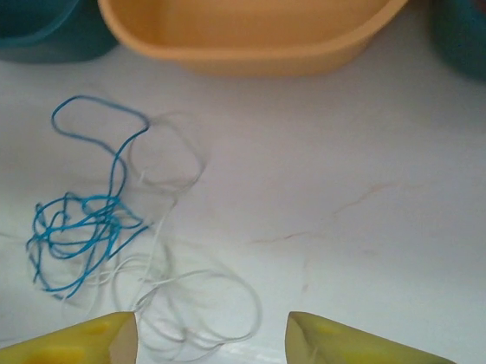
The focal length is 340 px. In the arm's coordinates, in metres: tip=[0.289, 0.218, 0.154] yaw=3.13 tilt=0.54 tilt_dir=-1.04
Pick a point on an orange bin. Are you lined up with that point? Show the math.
Orange bin: pixel (252, 26)
Spot straight below the gripper: (272, 255)
Offset right in the image ≈ -0.013 m
Offset up in the image ≈ 0.151 m
Image right, in the arm's axes = (cos(yaw), sin(yaw)) = (cos(3.13), sin(3.13)) = (-1.000, 0.012)
Image up, in the arm's axes = (-sin(yaw), cos(yaw)) = (-0.012, -1.000)
Move = offset right · image right + offset up · image up = -0.013 · (-1.000, 0.012) + 0.151 · (-0.012, -1.000) = (0.011, -0.151) m
New position = tip + move = (0.289, 0.218) + (0.011, -0.151) = (0.300, 0.067) m
Distance to move = √(0.011² + (-0.151)²) = 0.151 m
Lined up (within 0.02 m)? 0.151 ≥ 0.02, so no
